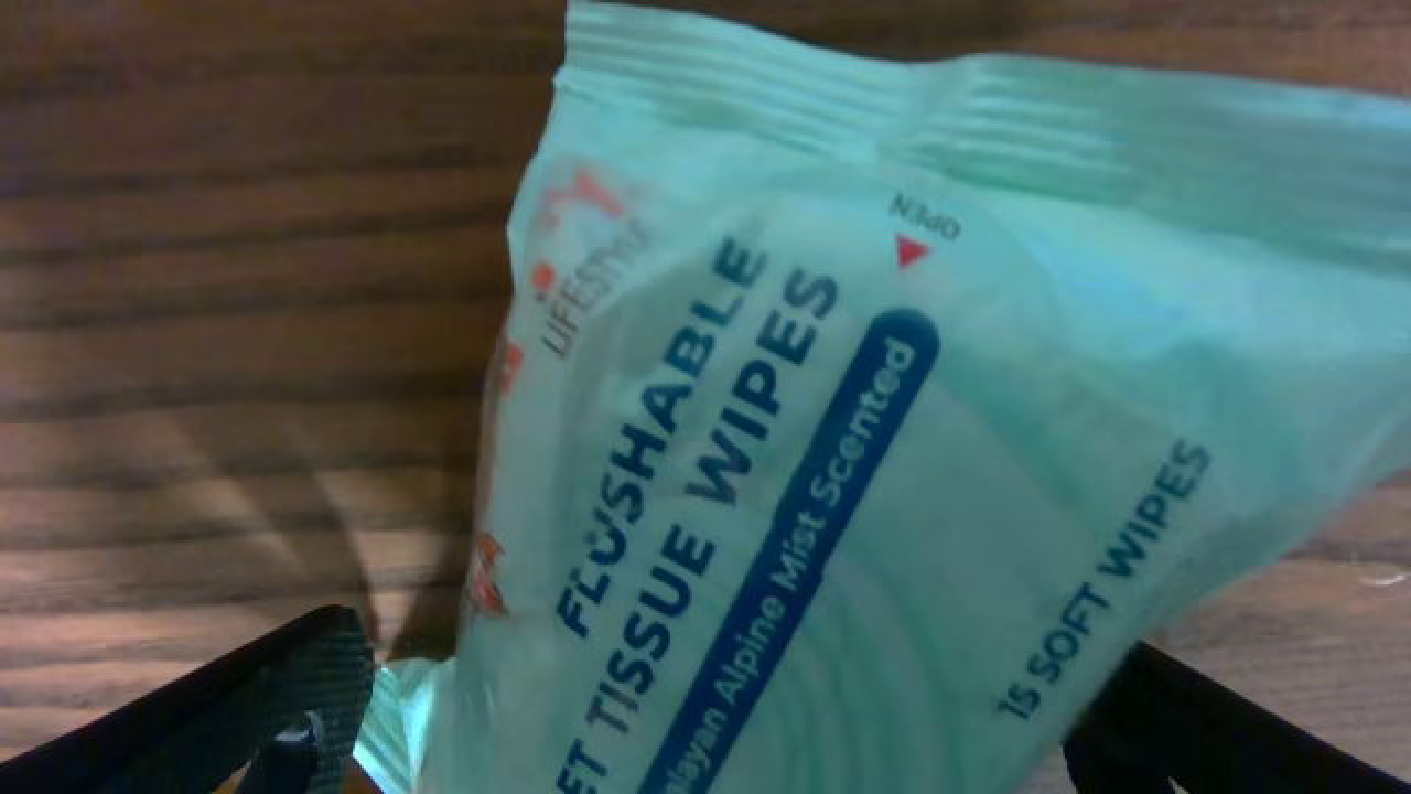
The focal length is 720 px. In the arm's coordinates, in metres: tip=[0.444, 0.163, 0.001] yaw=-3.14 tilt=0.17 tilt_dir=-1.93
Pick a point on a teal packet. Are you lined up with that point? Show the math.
Teal packet: pixel (953, 365)
Going straight down, the gripper lands at: (699, 613)
Offset right in the image ~ 0.014 m
Offset up in the image ~ 0.049 m
Image right, in the arm's axes = (cos(yaw), sin(yaw)) = (cos(-3.14), sin(-3.14)) = (-1.000, -0.002)
Image up, in the arm's axes = (-sin(yaw), cos(yaw)) = (0.002, -1.000)
Move = offset right * image right + offset up * image up = 0.014 * (-1.000, -0.002) + 0.049 * (0.002, -1.000) = (-0.014, -0.049) m
New position = tip + move = (0.444, 0.163) + (-0.014, -0.049) = (0.430, 0.114) m
Length of the move = sqrt((-0.014)**2 + (-0.049)**2) = 0.051 m
Lined up (within 0.02 m)? 0.051 >= 0.02, so no
